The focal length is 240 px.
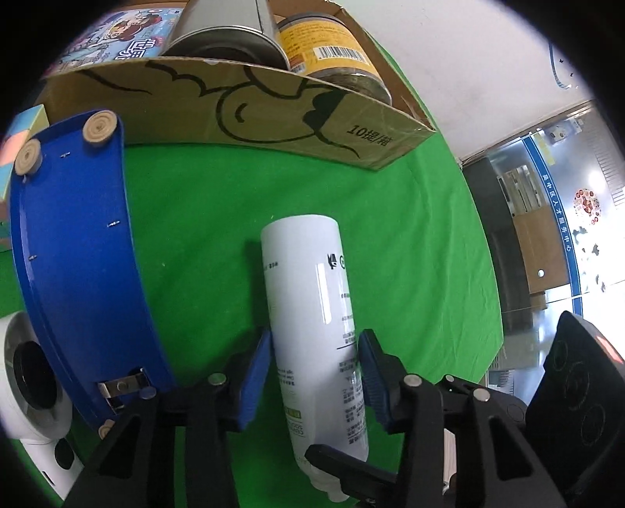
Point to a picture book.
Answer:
[116,35]

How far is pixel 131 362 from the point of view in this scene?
0.09m

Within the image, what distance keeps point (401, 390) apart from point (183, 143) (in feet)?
0.57

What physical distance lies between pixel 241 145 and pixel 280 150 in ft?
0.10

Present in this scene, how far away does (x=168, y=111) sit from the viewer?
8.7 centimetres

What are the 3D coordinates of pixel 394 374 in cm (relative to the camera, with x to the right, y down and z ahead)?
(3.1, 4.0, 8.3)

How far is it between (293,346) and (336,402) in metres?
0.04

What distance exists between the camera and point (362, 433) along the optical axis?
107mm

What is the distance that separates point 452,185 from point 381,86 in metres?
0.32

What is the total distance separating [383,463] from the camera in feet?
0.51

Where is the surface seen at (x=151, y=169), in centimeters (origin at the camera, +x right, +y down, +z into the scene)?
(-9.6, -5.9, 10.9)

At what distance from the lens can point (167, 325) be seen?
10.4 cm

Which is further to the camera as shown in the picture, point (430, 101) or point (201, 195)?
point (430, 101)

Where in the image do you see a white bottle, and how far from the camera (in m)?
[312, 312], 0.109 m

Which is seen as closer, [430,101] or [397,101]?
[397,101]

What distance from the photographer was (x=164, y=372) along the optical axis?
0.10m

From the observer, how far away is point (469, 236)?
1.111 feet

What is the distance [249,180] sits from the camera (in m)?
0.14

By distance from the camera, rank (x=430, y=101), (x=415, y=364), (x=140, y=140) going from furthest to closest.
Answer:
1. (x=430, y=101)
2. (x=415, y=364)
3. (x=140, y=140)
